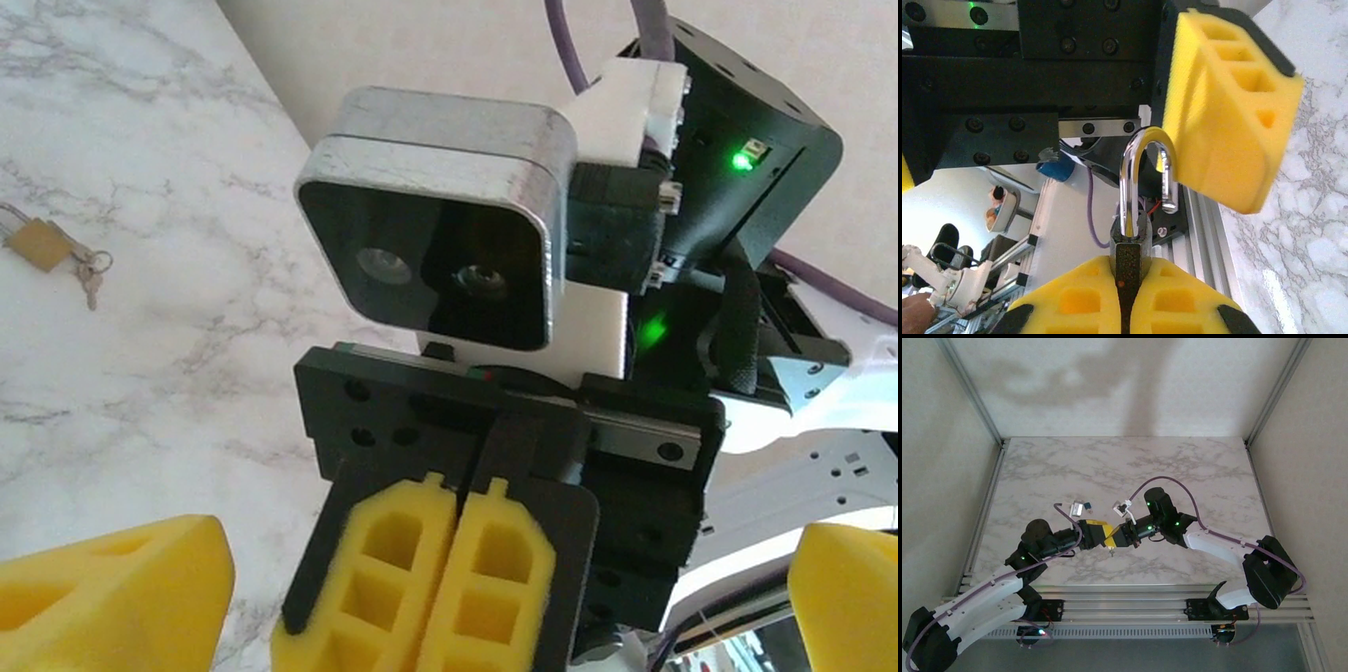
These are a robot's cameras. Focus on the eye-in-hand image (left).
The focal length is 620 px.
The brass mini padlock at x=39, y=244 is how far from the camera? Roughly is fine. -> 34 cm
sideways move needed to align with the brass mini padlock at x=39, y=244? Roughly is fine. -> left 27 cm
